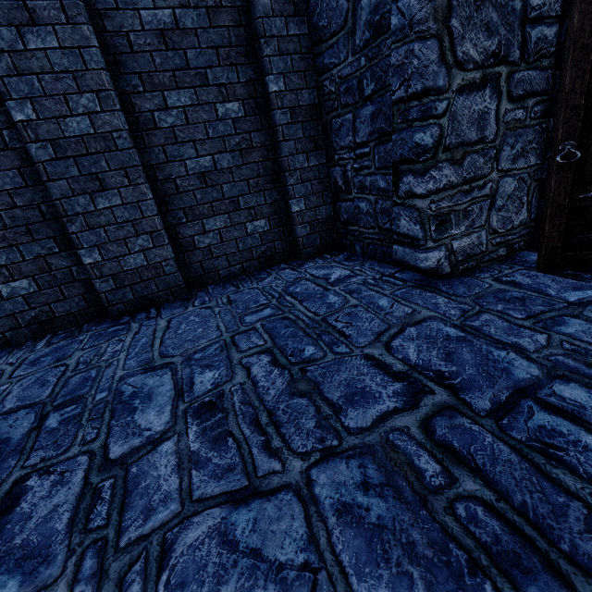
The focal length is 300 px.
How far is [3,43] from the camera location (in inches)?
108

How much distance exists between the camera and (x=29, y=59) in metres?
2.85

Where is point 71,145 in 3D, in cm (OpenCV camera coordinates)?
(-239, -160, 315)

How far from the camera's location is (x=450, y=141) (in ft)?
8.21

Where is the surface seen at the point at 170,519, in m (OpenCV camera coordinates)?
(-0.56, 0.99, 1.32)

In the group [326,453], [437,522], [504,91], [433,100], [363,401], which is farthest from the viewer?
[504,91]

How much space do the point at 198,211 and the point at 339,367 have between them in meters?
3.01

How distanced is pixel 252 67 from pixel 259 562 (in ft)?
15.5

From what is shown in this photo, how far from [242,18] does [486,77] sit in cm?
292

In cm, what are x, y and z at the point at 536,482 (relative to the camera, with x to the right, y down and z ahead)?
(96, 74, 118)

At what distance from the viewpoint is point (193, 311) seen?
11.6 feet

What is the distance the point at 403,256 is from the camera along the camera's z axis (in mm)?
3104

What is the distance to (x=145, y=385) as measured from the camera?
2314mm

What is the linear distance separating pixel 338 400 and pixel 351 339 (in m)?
0.66

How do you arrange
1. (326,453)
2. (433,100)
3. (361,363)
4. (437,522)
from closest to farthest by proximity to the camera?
(437,522), (326,453), (361,363), (433,100)

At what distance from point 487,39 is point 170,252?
3.78 metres

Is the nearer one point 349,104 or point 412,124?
point 412,124

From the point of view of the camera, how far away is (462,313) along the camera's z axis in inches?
94.8

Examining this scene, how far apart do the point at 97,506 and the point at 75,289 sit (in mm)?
3104

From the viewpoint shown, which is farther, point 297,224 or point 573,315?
point 297,224

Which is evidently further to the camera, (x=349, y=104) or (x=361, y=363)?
(x=349, y=104)

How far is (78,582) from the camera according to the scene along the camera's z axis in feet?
3.81

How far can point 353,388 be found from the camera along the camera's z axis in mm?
1850
